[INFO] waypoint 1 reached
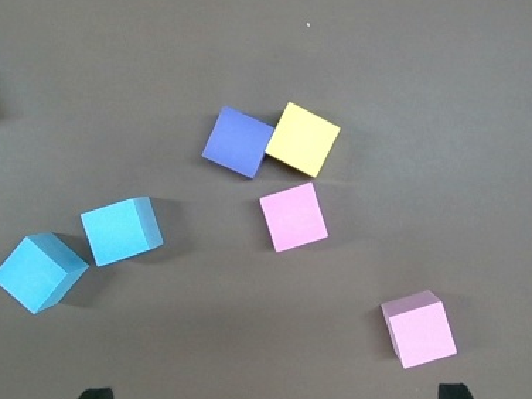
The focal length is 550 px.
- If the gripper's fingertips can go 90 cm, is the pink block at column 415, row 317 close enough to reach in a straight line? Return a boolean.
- True
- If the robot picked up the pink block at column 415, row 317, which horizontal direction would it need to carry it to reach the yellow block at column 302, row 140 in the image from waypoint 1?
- Left
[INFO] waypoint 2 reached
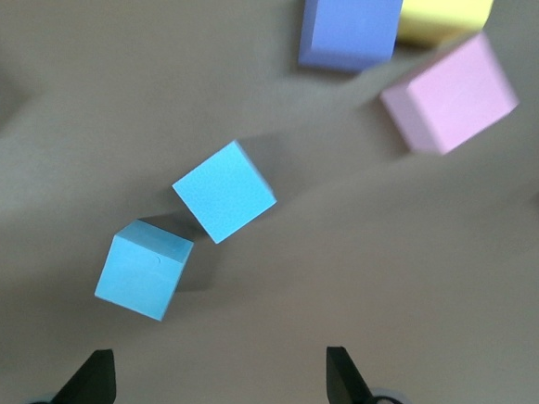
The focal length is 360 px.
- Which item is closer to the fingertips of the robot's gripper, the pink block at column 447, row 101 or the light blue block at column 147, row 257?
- The light blue block
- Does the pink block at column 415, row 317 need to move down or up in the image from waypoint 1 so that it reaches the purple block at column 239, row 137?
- Up
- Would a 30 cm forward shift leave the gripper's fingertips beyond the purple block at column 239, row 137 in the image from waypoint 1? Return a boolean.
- False
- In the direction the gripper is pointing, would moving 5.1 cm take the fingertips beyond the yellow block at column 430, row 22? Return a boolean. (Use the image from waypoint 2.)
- False
